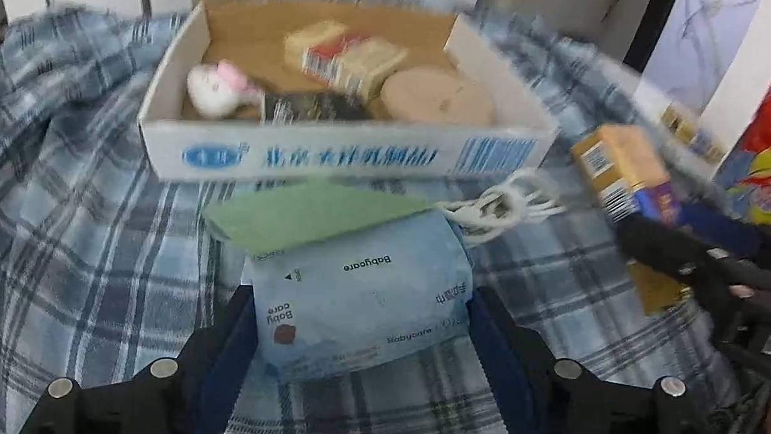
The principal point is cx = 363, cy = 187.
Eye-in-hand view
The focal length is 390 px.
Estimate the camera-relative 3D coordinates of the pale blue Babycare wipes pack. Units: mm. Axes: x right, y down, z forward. (3, 32, 116)
